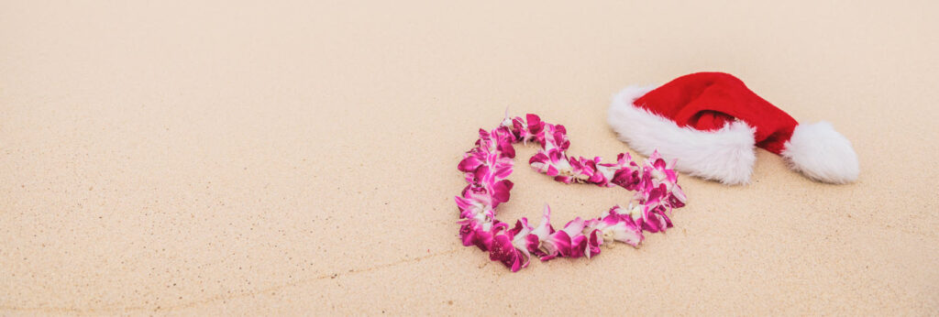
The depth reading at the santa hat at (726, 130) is 1.039 meters.
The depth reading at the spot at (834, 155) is 1.039 meters.
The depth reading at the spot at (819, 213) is 1.010 meters.
